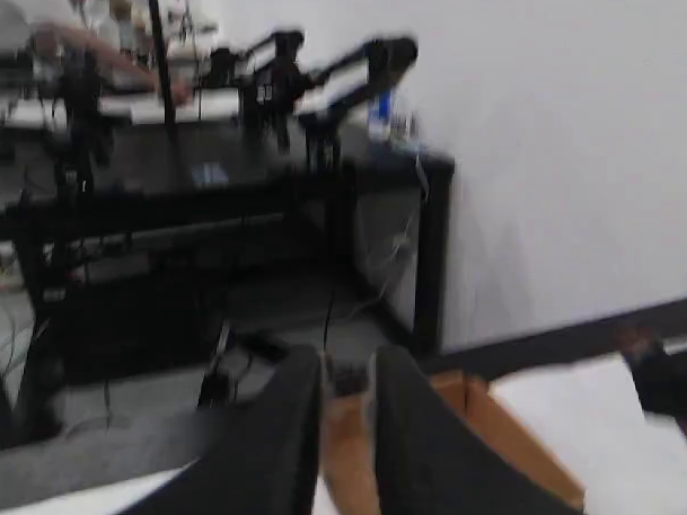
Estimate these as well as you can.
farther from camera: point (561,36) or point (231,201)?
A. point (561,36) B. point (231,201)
B
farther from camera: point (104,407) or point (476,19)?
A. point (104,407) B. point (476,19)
A
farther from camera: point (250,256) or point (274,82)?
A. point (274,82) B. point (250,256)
B
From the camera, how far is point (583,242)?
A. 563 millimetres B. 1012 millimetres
B
